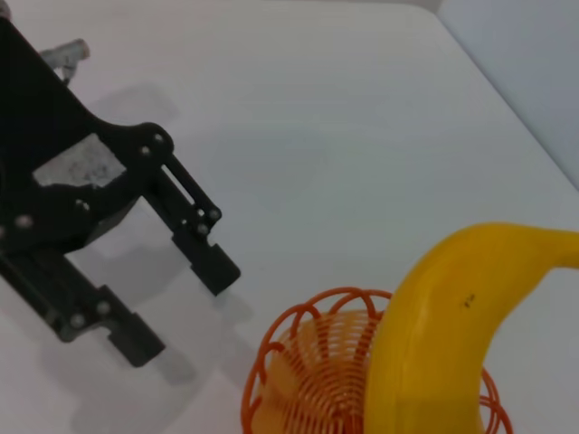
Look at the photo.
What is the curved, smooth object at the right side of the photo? A banana, possibly a toy one
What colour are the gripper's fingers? Black
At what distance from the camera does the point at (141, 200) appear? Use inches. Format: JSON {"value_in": 13.7}
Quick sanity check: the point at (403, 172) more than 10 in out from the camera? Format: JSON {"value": true}
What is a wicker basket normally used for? It is used for holding or carrying things such as fruit or bread.
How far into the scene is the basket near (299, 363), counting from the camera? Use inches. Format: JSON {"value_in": 10.7}
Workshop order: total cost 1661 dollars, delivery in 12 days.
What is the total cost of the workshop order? 1661 dollars
